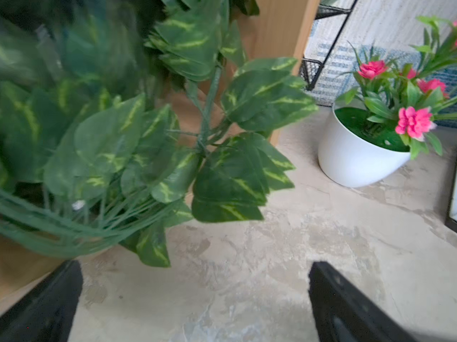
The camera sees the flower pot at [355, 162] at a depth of 29.1 centimeters.
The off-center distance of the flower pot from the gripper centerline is 19.2 centimeters right.
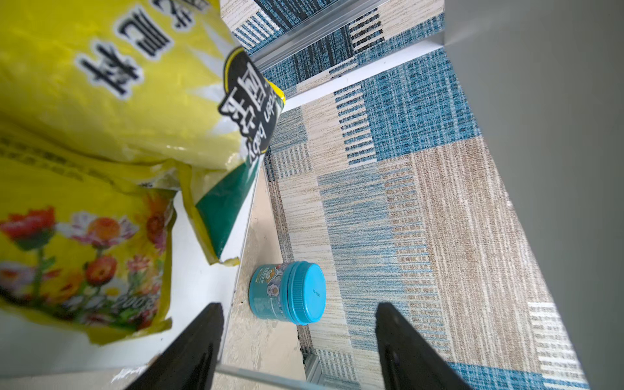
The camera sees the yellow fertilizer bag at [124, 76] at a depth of 6.1 centimeters.
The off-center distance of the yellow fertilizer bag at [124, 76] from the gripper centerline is 5.0 centimeters left.
